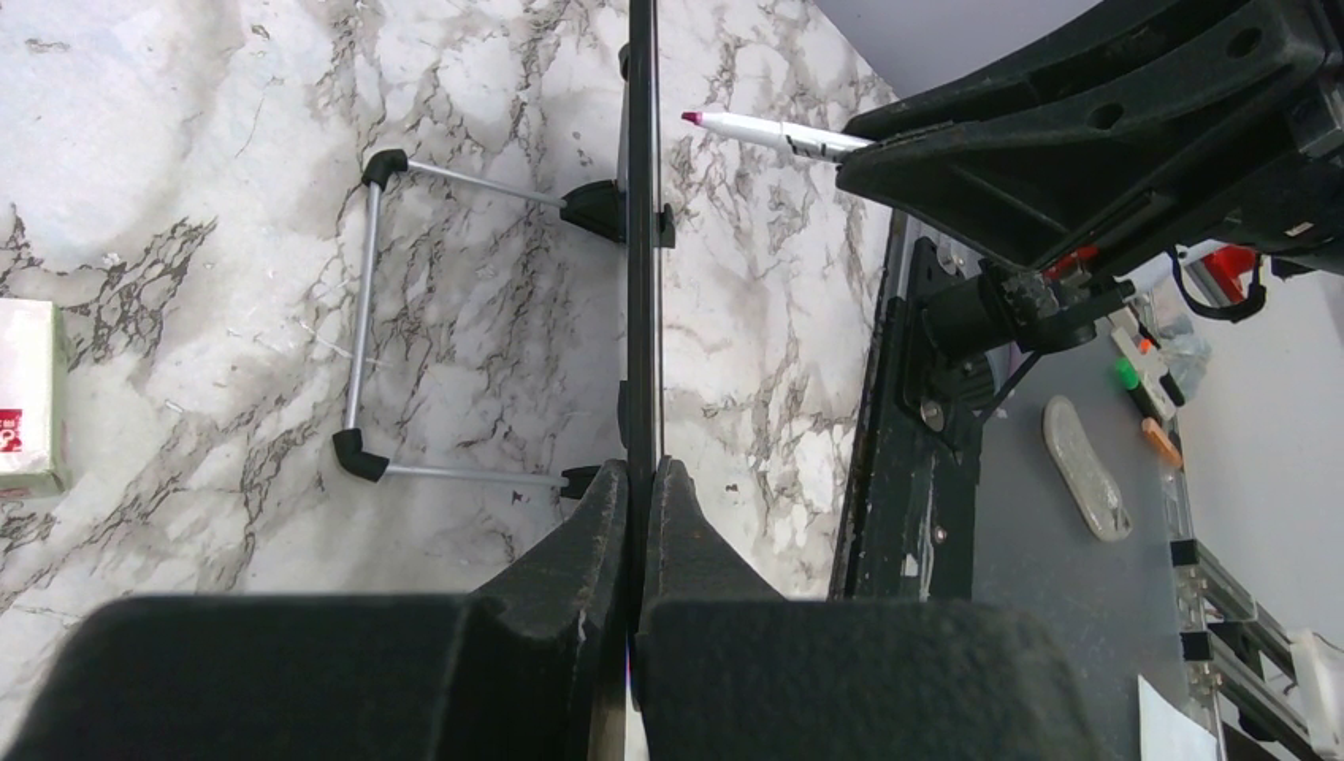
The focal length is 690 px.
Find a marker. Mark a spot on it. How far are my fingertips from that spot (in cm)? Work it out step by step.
Where the fingertips would meet: at (644, 476), depth: about 14.9 cm
Marker: at (813, 143), depth: about 23.7 cm
Forward = object depth - fingertip depth = 23.7 - 14.9 = 8.8 cm
Right of the fingertips: about 5.4 cm
Down from the fingertips: about -10.4 cm
Distance = sqrt(forward^2 + right^2 + down^2) = sqrt(8.8^2 + 5.4^2 + (-10.4)^2) = 14.7 cm
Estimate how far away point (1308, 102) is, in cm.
17.7
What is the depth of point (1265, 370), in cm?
95.7
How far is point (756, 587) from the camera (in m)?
0.080
